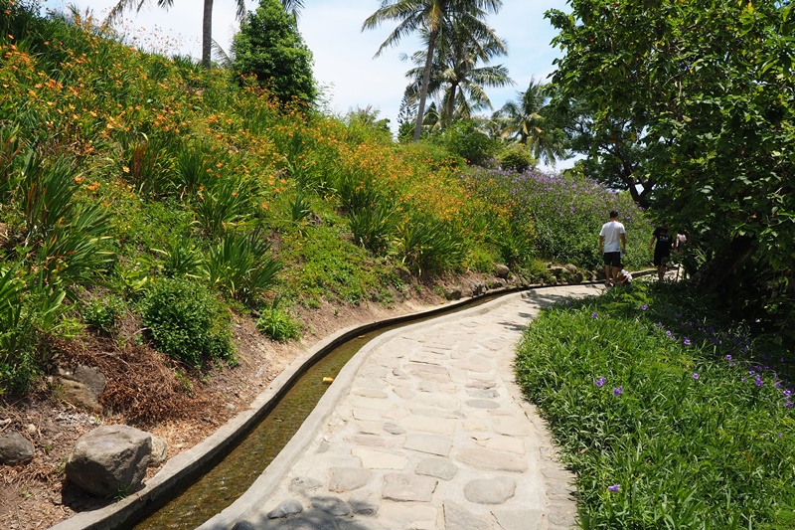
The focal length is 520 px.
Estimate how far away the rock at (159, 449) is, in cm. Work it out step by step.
Endpoints: (159, 436), (156, 467)
Actual span ≈ 21.4 cm
Span in the image = √((159 - 156)² + (467 - 436)²) = 31 px
Distance = focal length · actual span / span in the image = 520 · 21.4 / 31 = 359.0 cm
